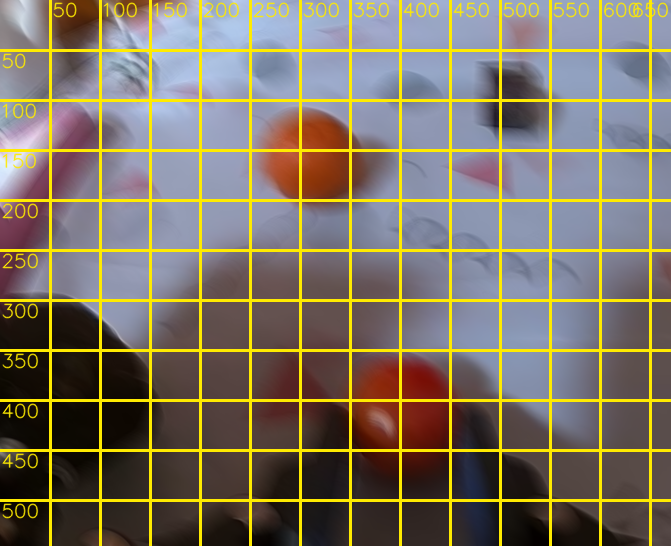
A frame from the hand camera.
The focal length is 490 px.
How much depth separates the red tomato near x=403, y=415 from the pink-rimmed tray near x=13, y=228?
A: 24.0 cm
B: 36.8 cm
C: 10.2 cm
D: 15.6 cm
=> C
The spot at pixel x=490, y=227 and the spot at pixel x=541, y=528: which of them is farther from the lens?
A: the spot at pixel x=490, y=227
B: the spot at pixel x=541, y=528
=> A
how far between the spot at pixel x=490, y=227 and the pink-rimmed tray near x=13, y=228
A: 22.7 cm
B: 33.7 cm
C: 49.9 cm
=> A
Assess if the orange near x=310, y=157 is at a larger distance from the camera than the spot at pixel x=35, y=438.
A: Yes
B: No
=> A
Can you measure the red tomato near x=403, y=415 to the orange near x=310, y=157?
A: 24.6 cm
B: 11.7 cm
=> B
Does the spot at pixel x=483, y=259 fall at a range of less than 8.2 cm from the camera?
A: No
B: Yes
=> A
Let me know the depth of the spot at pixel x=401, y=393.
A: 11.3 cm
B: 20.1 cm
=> A
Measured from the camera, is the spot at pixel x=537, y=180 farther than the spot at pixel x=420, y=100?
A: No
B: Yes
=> A
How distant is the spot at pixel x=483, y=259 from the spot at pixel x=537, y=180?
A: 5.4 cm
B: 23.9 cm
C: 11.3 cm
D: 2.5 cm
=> A
